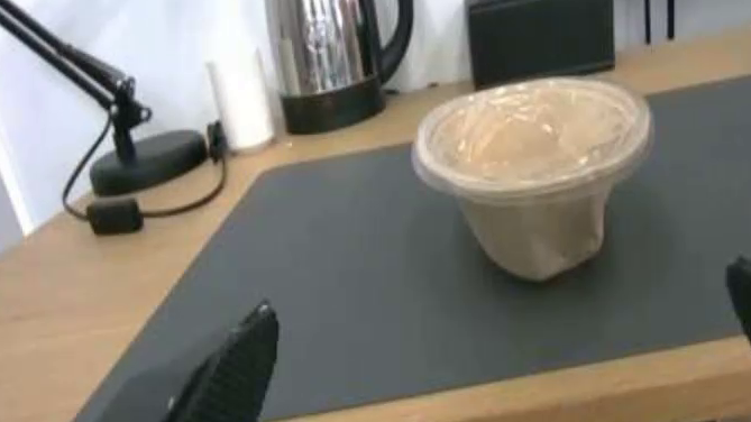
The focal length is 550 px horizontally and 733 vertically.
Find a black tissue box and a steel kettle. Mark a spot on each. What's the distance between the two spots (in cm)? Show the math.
Black tissue box: at (552, 30), depth ≈ 73.5 cm
Steel kettle: at (331, 61), depth ≈ 72.1 cm
Gap in the image plane ≈ 29.7 cm
Depth gap = 73.5 − 72.1 = 1.4 cm
Straight-line distance = √(gap in the image plane² + depth gap²) = √(29.7² + 1.4²) = 29.7 cm
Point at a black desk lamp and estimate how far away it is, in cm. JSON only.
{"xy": [148, 162], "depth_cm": 67.6}
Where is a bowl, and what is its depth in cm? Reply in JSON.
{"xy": [541, 195], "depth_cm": 27.3}
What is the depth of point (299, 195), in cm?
54.7
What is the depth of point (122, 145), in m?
0.69
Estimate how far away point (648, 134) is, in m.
0.30
